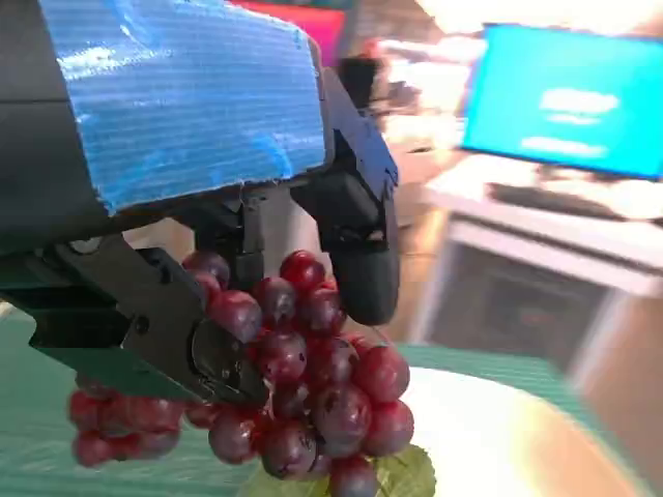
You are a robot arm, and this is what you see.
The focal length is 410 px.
The z-distance from the camera to pixel x=52, y=412 is 29.6 cm.
Pixel x=66, y=472 appears at a camera distance of 25.7 cm.
From pixel x=534, y=408 to pixel x=481, y=480 it is 7.2 cm.
From the viewpoint of this photo, pixel x=582, y=418 is 40.0 cm away.
As the crow flies, pixel x=468, y=362 to pixel x=582, y=418 is 11.8 cm.
The distance between the lens and pixel x=455, y=465 is 31.2 cm.
Relative to the camera, pixel x=534, y=408 sits at a depth of 32.4 cm.
Seen from the camera, pixel x=468, y=362 lies at a depth of 46.0 cm.
